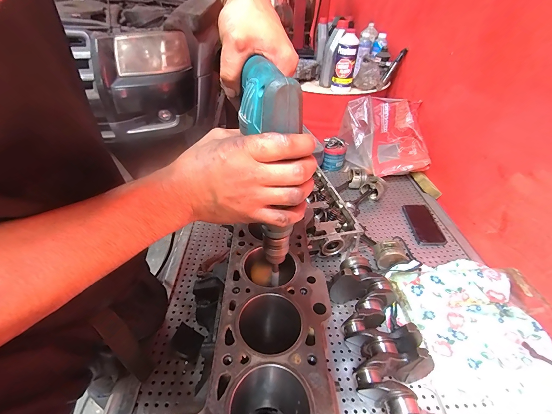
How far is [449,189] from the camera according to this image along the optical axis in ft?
2.850

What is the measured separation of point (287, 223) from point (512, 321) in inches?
23.50

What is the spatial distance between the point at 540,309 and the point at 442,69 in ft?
2.511

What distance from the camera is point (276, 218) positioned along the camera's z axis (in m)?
0.244

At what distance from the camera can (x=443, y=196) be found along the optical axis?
88.5 centimetres

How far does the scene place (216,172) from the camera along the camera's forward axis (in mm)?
225

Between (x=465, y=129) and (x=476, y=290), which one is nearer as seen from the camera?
(x=476, y=290)

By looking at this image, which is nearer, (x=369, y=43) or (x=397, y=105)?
(x=397, y=105)

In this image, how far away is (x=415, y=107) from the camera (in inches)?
39.01

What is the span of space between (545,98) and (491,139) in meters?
0.140

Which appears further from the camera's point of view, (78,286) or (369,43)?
(369,43)

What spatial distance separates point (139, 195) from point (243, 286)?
177 mm

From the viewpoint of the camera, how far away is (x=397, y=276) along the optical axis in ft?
2.051

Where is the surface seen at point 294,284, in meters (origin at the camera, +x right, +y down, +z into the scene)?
(0.024, 0.101, 0.341)

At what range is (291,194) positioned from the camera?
0.761 feet

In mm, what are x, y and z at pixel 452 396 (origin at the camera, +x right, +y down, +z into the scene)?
(302, 326, 445)

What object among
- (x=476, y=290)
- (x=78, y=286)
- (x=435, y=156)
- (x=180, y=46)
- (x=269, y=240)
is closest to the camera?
(x=78, y=286)

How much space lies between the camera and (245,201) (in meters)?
0.234

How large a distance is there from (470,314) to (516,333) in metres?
0.077

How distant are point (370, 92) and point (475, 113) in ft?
1.342

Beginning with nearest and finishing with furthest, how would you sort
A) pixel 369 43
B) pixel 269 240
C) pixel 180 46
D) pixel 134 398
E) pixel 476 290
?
pixel 269 240 → pixel 134 398 → pixel 476 290 → pixel 369 43 → pixel 180 46

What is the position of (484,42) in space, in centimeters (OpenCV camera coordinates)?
(59.1, -46.7, 73.6)

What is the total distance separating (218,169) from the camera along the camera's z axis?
224 millimetres
